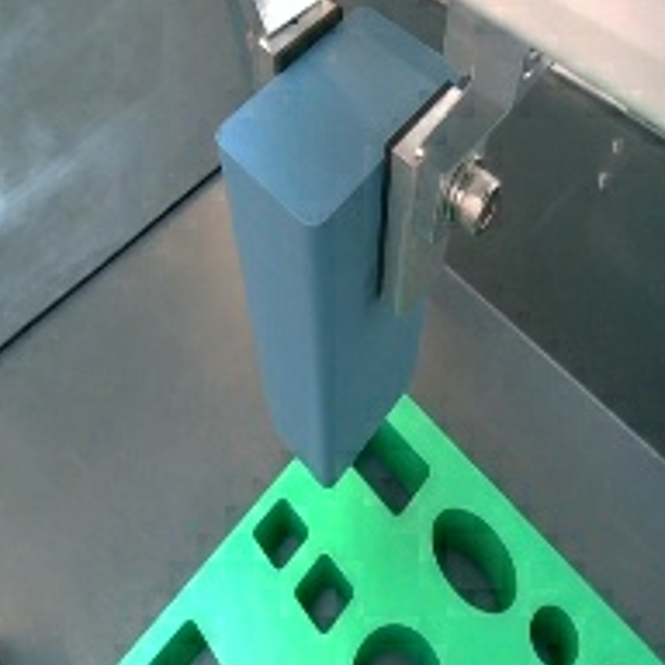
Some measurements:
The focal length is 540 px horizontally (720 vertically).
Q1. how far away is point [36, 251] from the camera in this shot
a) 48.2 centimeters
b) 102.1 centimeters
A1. a) 48.2 centimeters

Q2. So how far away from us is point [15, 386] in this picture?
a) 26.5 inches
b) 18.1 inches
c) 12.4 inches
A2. b) 18.1 inches

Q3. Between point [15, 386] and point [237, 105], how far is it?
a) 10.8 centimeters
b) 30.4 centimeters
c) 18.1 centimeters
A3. b) 30.4 centimeters

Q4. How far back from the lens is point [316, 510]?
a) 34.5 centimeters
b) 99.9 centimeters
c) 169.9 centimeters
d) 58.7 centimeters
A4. a) 34.5 centimeters

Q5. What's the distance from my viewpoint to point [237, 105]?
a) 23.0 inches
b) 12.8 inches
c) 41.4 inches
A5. a) 23.0 inches

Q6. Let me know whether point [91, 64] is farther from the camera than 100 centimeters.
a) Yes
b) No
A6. b) No

